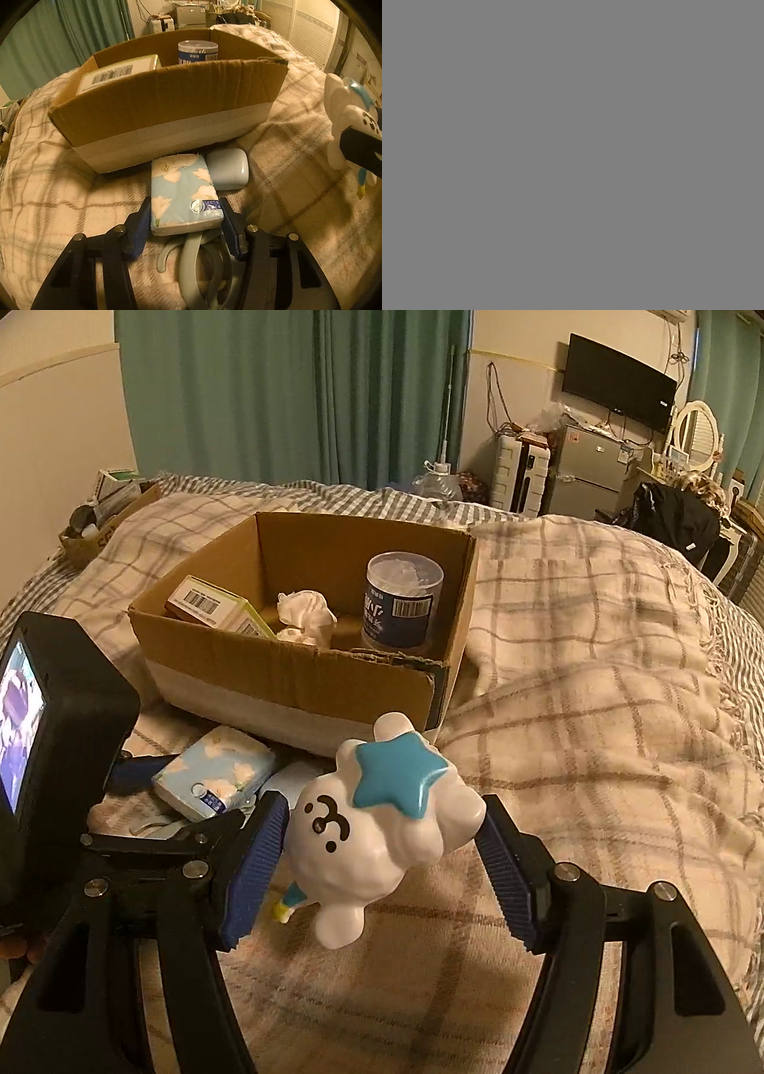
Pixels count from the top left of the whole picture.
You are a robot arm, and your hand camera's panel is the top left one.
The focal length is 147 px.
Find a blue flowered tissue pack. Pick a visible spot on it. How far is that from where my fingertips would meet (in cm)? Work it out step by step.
Where the fingertips would meet: pixel (184, 201), depth ≈ 13.1 cm
Blue flowered tissue pack: pixel (184, 192), depth ≈ 10.9 cm
Forward = object depth - fingertip depth = 10.9 - 13.1 = -2.2 cm
Right of the fingertips ≈ -0.1 cm
Down from the fingertips ≈ -1.3 cm
Straight-line distance = √(forward² + right² + down²) = √((-2.2)² + (-0.1)² + (-1.3)²) = 2.6 cm
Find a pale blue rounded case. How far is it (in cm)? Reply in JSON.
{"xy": [228, 168], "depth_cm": 14.6}
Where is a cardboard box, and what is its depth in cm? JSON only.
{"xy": [167, 112], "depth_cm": 10.3}
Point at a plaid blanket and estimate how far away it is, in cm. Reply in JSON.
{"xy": [286, 171], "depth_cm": 10.7}
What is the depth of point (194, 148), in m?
0.156
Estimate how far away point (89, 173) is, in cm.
13.5
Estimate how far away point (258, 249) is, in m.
0.058
